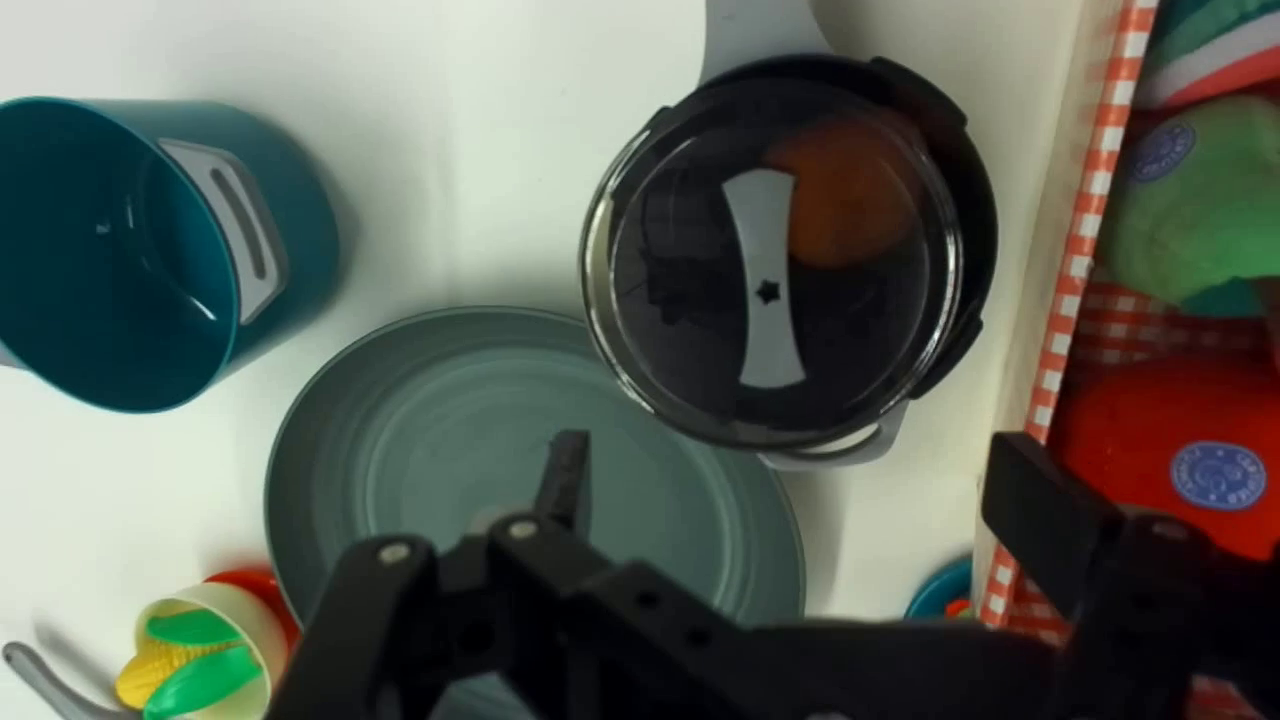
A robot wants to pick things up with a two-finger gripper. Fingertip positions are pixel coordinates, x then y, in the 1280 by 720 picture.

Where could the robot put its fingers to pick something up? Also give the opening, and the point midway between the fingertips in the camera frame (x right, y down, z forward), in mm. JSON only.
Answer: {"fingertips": [[711, 290], [855, 275]], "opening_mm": 42, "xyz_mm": [42, -24, 220]}

